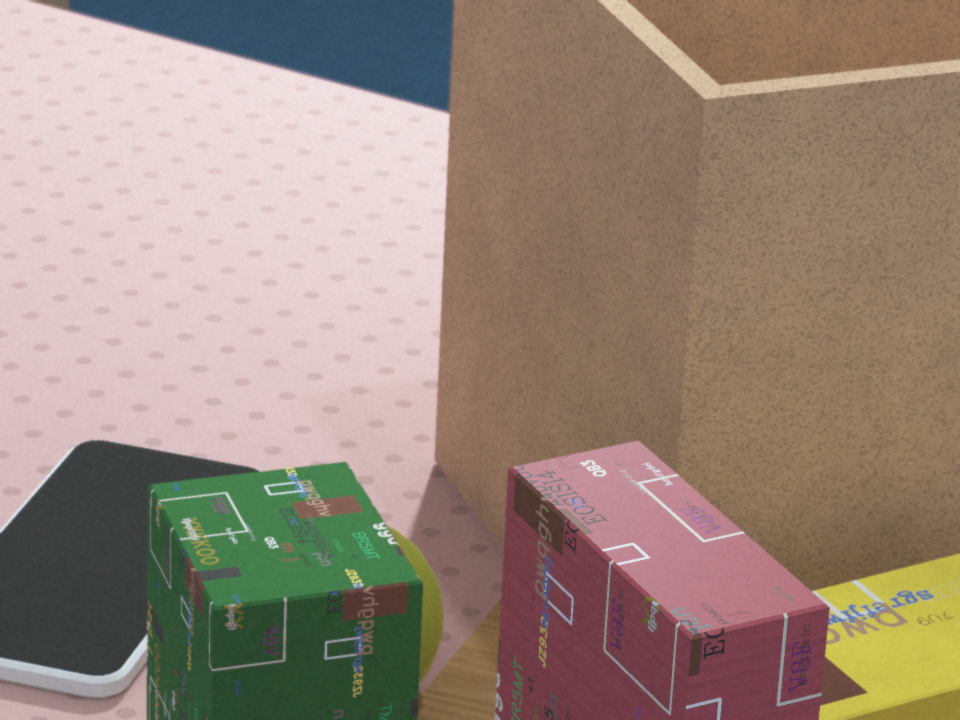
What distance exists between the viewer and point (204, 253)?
1.496 m

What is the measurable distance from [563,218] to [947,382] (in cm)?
13.4

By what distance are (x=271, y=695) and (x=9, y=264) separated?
48.9 cm

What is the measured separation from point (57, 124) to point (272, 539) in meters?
0.596

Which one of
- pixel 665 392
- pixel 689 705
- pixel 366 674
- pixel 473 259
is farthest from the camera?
pixel 473 259

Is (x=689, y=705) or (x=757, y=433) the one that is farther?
(x=757, y=433)

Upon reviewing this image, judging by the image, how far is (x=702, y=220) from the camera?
3.608 feet

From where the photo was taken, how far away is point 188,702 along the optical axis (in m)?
1.046

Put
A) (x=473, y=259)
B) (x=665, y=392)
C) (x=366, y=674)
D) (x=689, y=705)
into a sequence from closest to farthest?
(x=689, y=705) < (x=366, y=674) < (x=665, y=392) < (x=473, y=259)

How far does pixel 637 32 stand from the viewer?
3.694 ft

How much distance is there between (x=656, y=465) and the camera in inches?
36.79

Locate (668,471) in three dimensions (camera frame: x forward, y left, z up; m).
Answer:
(0.932, -0.046, -0.027)

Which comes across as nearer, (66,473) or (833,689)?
(833,689)

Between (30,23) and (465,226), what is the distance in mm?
477

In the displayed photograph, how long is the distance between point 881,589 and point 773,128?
0.143 meters

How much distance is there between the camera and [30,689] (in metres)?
1.199

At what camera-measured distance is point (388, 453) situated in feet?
4.434

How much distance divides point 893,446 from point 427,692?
6.69 inches

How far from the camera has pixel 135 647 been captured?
1208 mm

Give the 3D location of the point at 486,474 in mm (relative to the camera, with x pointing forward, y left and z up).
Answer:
(1296, -2, -39)

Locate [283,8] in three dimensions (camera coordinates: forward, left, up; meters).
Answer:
(3.773, 0.196, 0.351)

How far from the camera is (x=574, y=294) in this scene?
3.928 feet

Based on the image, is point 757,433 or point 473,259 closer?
point 757,433
